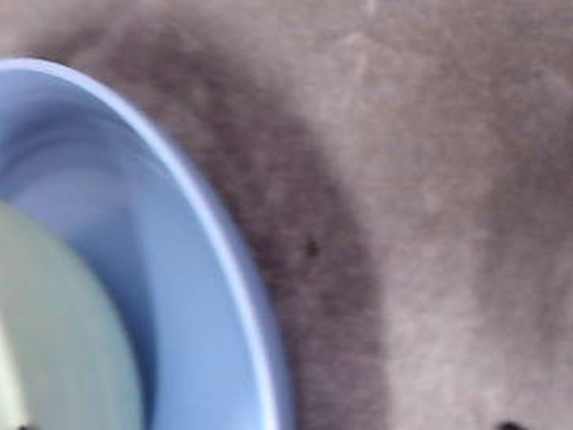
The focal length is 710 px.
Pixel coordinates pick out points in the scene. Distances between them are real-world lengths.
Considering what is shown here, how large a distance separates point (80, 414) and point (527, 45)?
0.397 feet

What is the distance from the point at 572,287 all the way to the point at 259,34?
94mm

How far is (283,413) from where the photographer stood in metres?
0.15

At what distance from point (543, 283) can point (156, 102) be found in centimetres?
11.4

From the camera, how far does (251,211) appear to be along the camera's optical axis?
7.15 inches

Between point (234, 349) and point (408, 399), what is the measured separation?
0.05 meters

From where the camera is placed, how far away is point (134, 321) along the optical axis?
208 mm

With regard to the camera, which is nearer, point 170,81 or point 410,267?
point 410,267

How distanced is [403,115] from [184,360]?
0.09 metres

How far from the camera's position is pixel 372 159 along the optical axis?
0.16 meters

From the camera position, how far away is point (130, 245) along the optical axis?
20.9cm

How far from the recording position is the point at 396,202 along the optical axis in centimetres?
15.7

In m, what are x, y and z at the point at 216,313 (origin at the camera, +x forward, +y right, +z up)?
(0.189, -0.019, -0.026)

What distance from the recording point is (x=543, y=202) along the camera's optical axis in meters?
0.14

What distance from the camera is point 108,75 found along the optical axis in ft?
0.70

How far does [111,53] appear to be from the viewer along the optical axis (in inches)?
8.33

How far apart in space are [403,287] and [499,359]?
2.5 cm

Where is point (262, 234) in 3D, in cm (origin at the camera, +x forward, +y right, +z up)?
(18.0, -0.6, -0.5)

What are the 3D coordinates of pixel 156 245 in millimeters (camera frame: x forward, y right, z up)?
(201, -37, -9)

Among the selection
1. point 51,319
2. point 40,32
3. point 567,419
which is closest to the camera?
point 567,419

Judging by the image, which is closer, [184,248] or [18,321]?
[18,321]

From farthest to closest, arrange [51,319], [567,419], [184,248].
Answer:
[184,248]
[51,319]
[567,419]

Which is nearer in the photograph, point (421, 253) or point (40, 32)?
point (421, 253)
